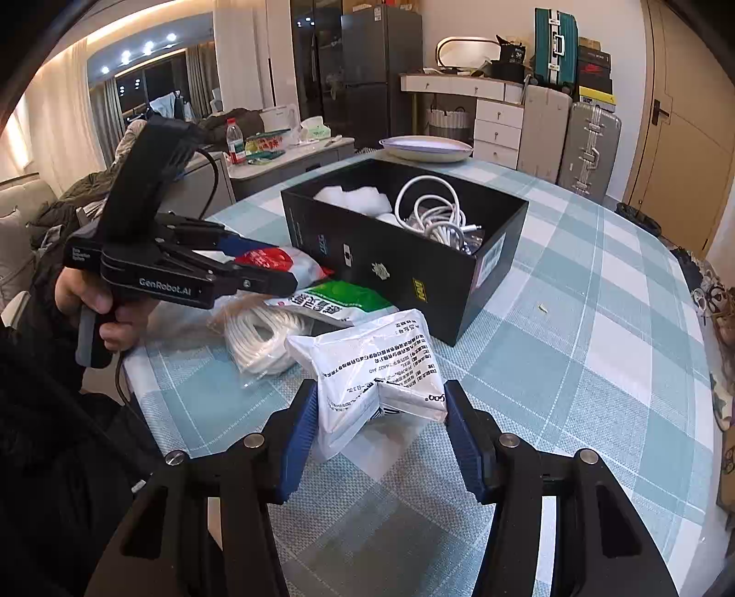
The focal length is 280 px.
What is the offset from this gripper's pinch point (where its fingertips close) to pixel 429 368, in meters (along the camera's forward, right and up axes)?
(-0.007, 0.020, 0.014)

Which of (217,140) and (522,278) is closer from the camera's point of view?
(522,278)

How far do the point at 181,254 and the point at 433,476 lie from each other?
0.20m

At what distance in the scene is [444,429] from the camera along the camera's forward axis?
0.15 meters

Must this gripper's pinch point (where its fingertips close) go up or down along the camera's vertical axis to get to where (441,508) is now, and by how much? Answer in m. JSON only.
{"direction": "down", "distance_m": 0.061}

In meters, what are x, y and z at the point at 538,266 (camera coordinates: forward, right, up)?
(0.257, 0.163, 0.054)

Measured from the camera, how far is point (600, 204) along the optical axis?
4.269ft

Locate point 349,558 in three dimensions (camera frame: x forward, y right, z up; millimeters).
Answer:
(100, -15, -117)

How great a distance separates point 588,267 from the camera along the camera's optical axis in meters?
0.26

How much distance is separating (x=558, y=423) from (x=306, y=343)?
159mm

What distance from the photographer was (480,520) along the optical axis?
0.11m

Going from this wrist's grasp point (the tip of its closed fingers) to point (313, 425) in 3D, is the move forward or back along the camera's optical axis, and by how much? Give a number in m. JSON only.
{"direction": "back", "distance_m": 0.027}

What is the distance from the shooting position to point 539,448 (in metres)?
0.14

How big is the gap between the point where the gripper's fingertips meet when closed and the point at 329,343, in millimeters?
36

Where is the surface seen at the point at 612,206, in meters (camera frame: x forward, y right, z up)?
(1.497, 1.780, 0.862)

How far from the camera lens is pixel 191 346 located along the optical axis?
192 millimetres

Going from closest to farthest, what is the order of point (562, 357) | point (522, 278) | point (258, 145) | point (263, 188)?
point (562, 357)
point (522, 278)
point (263, 188)
point (258, 145)

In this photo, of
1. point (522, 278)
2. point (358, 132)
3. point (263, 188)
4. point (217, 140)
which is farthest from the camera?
point (358, 132)

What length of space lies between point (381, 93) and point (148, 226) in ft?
7.86

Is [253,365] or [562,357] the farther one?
[562,357]

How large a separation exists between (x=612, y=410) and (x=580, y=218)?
0.35 metres

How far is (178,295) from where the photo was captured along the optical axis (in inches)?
5.20

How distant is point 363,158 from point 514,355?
0.52 metres

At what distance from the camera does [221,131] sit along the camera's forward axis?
1.29 metres

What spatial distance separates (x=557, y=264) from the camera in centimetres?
26.0

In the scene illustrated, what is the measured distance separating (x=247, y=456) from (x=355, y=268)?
0.16 metres

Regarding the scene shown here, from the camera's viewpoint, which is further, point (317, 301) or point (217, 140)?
point (217, 140)
